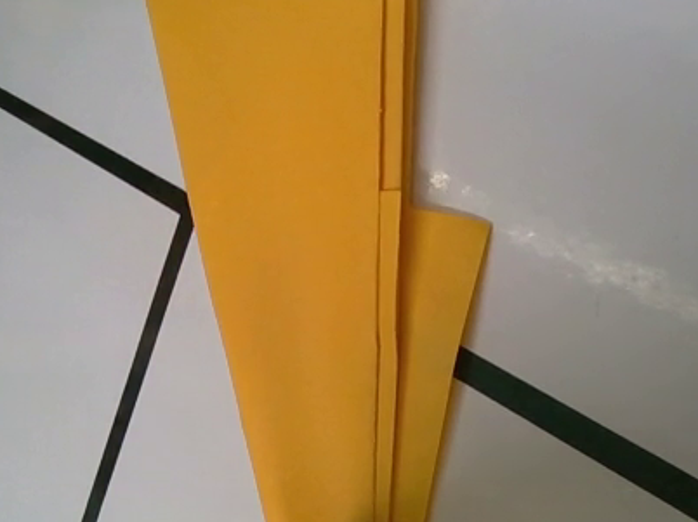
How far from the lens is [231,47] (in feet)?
0.348

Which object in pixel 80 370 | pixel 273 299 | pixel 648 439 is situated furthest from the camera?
pixel 80 370

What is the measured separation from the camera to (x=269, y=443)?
9.9cm

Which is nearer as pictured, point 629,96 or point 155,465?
point 629,96

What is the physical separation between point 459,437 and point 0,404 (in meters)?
0.109

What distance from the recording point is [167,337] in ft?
0.384

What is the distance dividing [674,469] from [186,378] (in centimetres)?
7.5

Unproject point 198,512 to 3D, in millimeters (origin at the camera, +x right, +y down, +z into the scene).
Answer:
(-25, 42, 110)

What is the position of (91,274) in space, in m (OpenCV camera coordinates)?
(-0.049, 0.003, 0.130)

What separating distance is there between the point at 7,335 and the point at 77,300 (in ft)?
0.085

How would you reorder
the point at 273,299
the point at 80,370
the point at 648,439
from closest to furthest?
1. the point at 648,439
2. the point at 273,299
3. the point at 80,370

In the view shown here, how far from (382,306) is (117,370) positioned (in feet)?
0.198

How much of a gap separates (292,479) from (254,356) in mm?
19

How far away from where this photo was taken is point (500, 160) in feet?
0.280

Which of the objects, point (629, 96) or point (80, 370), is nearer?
point (629, 96)

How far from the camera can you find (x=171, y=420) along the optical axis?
115mm

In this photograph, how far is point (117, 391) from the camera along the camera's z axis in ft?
0.406

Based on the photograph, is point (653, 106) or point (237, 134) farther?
point (237, 134)

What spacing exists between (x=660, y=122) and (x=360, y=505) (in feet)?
0.194

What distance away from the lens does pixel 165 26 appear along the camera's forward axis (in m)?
0.116

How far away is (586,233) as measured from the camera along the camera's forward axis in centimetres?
7.9

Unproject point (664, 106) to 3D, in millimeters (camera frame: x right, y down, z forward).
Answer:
(34, -16, 76)

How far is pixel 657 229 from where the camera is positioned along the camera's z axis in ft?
0.246
